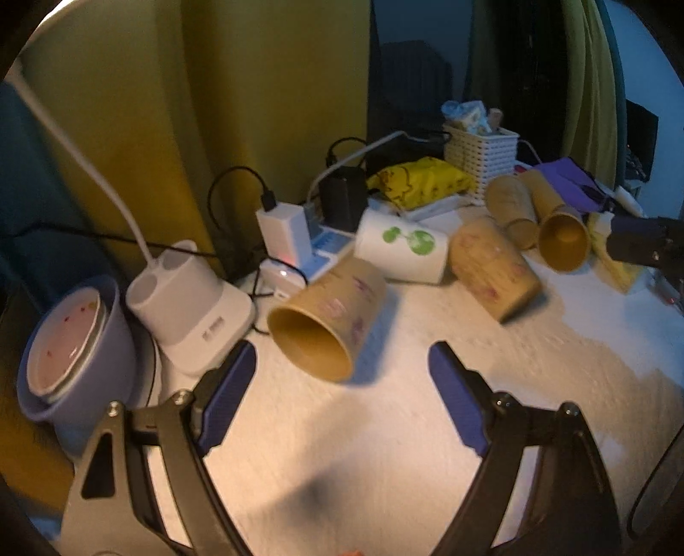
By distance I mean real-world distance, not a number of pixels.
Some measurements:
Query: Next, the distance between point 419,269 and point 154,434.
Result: Somewhere around 224 millimetres.
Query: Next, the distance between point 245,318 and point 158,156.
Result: Somewhere around 165 millimetres.
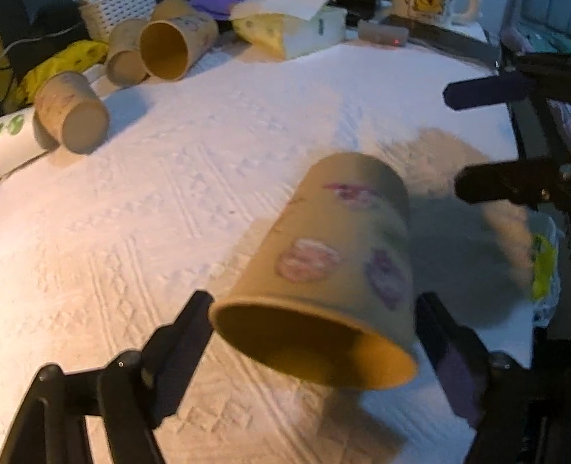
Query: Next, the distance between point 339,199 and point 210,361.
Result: Somewhere around 95 millimetres.
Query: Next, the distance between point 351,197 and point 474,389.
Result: Somewhere around 72 millimetres.
